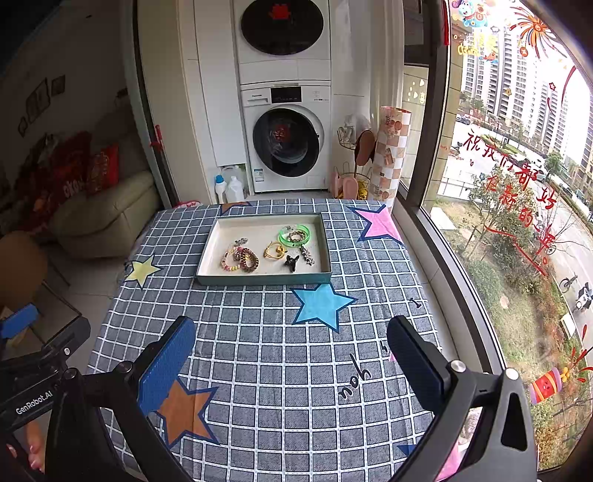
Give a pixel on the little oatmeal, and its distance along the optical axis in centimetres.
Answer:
Little oatmeal not found
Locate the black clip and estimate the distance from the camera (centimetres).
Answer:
(291, 262), 50.1 cm
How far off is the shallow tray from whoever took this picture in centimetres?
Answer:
46.7
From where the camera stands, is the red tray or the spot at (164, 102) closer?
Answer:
No red tray visible
